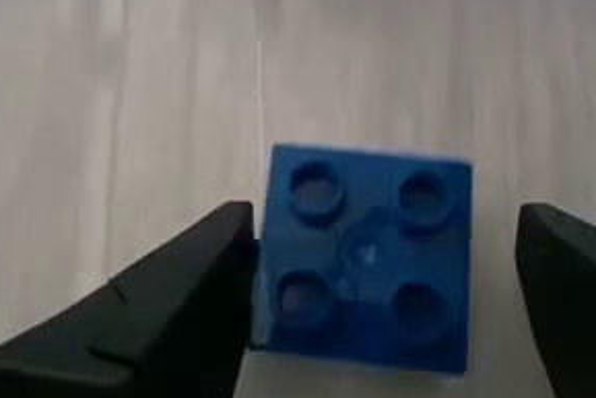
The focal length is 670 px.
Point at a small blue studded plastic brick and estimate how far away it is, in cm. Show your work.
Location: (361, 291)
Edge pixels: (357, 360), (376, 152)
Span in pixels = √((376 − 357)² + (360 − 152)²) = 209 px
Real span ≈ 3.0 cm
Depth = focal length × real span ÷ span in pixels = 670 × 3.0 ÷ 209 = 9.6 cm
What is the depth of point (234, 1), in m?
0.139
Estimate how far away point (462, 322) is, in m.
0.094
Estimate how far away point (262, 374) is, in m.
0.113
